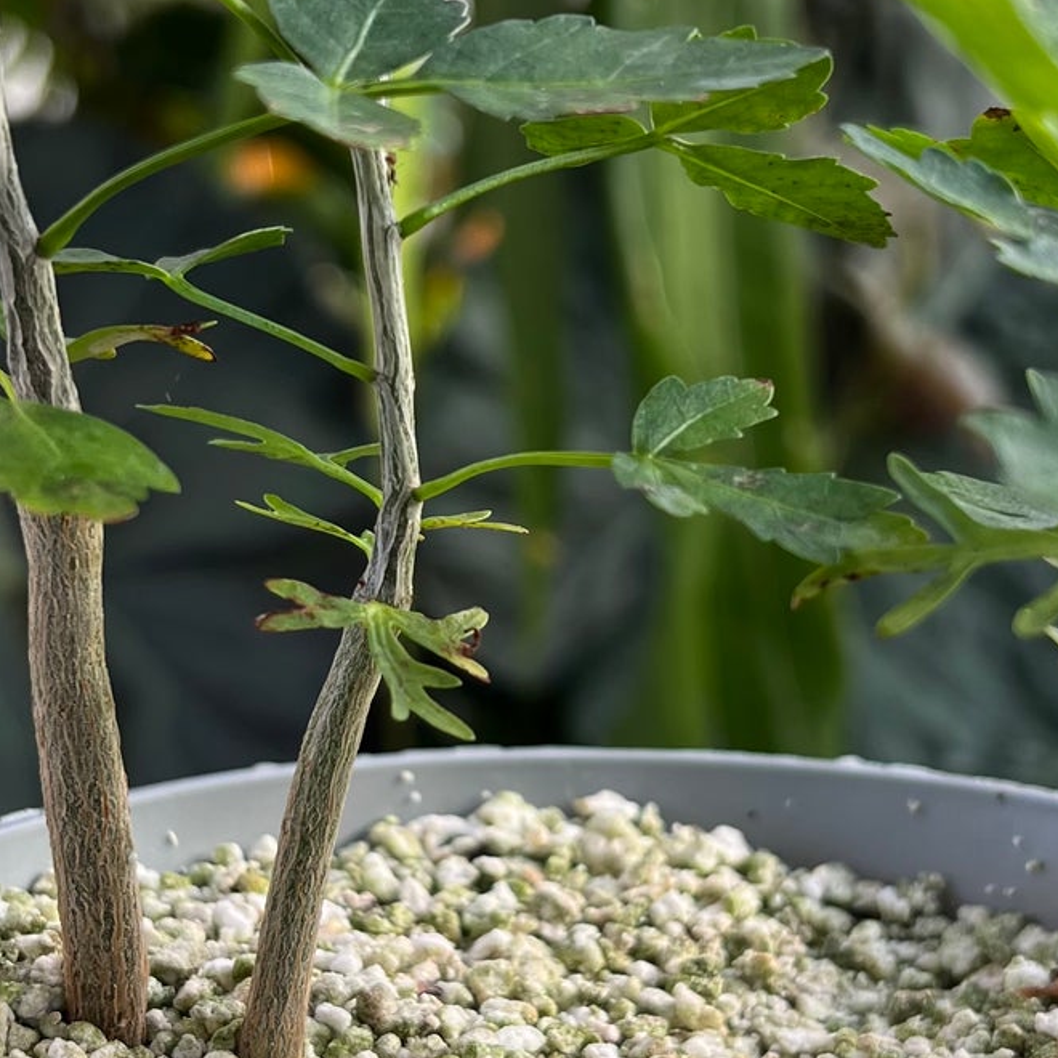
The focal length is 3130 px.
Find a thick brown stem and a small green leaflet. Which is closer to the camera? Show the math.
Thick brown stem: at (347, 670), depth ≈ 27.3 cm
Small green leaflet: at (601, 64), depth ≈ 23.2 cm
Comparison: 23.2 < 27.3
Answer: small green leaflet
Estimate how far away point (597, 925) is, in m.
0.33
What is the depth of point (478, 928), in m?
0.33
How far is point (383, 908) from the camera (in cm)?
32.8
